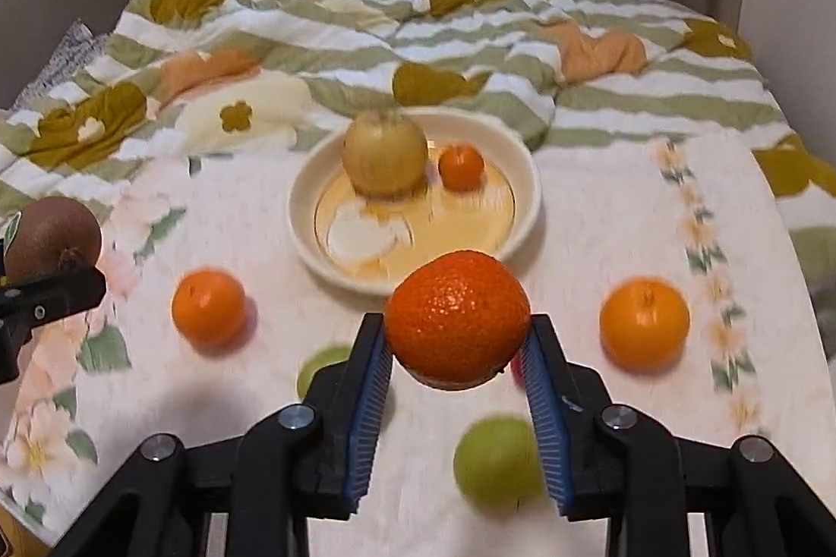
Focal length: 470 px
If the mandarin at 459,315 were knocked directly away from the kiwi at 54,236, would it slide toward the right or left edge of the picture? right
After rotating the image a quarter turn to the right, would the mandarin at 459,315 sit below or above the kiwi at 54,236? below
